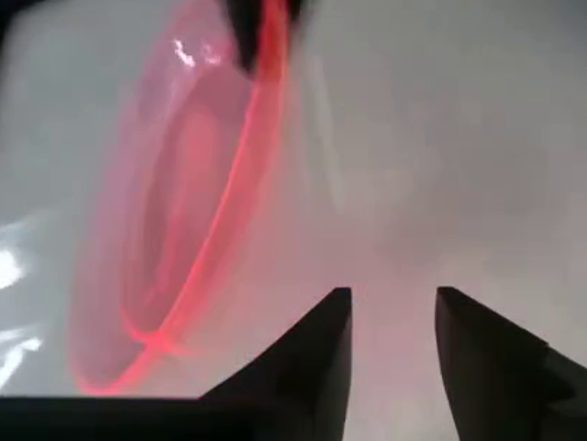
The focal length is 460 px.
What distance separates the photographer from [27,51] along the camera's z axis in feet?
1.508

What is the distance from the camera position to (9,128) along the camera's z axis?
42.1 cm

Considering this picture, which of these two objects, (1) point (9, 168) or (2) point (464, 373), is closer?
(2) point (464, 373)

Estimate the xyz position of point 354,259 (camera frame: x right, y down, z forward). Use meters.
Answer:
(0.032, 0.020, 0.232)

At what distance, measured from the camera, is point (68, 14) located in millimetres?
455

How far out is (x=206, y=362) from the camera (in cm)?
24.7

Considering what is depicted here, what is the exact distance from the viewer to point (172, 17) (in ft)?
1.258

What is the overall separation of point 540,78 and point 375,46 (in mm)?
101

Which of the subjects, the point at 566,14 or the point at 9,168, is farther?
the point at 9,168

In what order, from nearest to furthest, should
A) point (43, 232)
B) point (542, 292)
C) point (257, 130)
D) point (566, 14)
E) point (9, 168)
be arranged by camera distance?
1. point (542, 292)
2. point (566, 14)
3. point (257, 130)
4. point (43, 232)
5. point (9, 168)

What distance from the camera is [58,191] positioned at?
357 mm

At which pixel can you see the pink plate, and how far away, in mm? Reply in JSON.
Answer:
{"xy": [175, 206], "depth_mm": 301}

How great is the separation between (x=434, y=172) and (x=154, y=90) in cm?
22.7

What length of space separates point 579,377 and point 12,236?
0.386m

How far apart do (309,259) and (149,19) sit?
0.272m

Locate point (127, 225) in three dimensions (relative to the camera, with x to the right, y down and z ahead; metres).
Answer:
(-0.106, 0.003, 0.312)

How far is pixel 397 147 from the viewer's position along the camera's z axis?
247 mm

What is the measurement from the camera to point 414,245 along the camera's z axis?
220 millimetres
